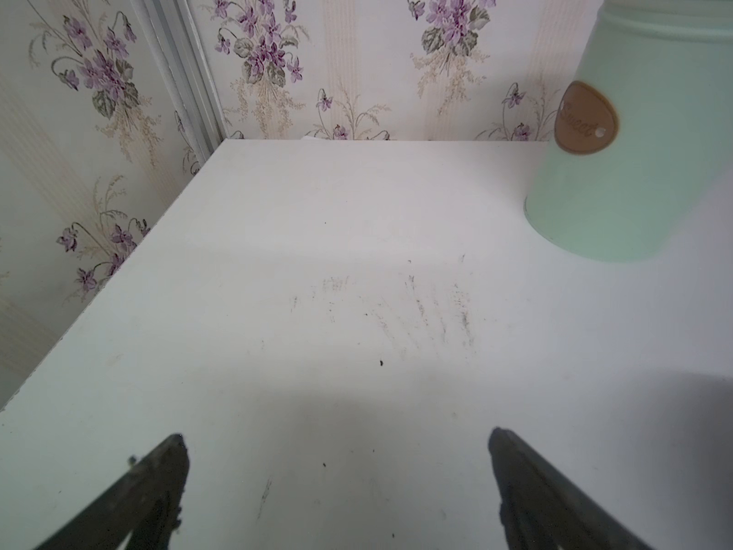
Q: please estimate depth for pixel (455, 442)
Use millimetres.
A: 171 mm
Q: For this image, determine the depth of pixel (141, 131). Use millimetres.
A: 340 mm
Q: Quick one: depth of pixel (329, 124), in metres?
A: 0.43 m
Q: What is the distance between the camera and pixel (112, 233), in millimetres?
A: 311 mm
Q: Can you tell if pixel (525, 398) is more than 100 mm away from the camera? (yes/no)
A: yes
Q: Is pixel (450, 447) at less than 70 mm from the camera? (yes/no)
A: no
